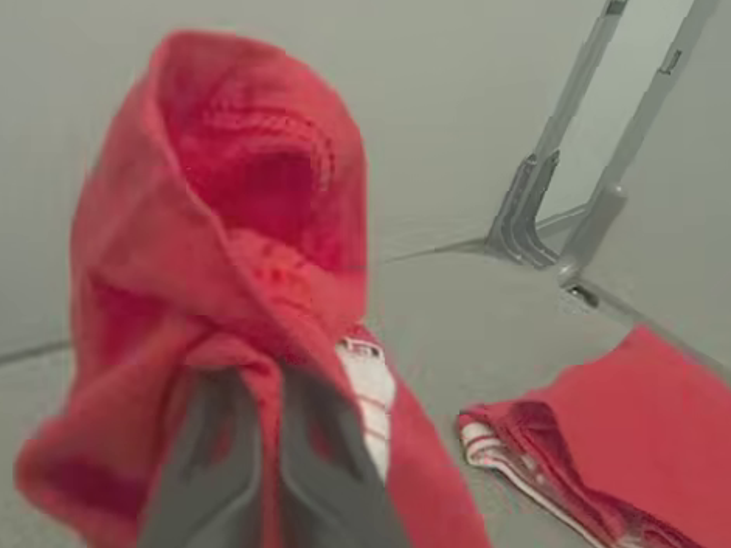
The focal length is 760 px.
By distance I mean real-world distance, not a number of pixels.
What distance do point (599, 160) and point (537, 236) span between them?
0.192 m

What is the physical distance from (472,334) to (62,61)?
41.3cm

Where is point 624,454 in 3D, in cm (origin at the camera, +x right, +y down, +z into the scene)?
(13.8, 9.7, 43.1)

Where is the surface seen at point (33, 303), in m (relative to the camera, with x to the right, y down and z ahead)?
(-0.349, 0.033, 0.781)

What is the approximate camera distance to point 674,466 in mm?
445

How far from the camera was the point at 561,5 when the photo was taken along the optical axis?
1143 mm

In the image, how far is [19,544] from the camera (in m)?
0.291

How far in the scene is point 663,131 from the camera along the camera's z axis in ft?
3.848

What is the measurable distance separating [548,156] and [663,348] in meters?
0.847

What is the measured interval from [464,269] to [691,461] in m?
0.238

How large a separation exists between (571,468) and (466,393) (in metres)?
0.088

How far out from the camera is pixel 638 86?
48.01 inches

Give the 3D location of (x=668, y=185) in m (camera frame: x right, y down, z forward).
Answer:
(0.445, -0.130, 1.187)

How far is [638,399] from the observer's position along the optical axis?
0.485 metres

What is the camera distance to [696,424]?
0.487 m

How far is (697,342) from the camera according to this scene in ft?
3.931

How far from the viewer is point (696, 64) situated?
112.1cm
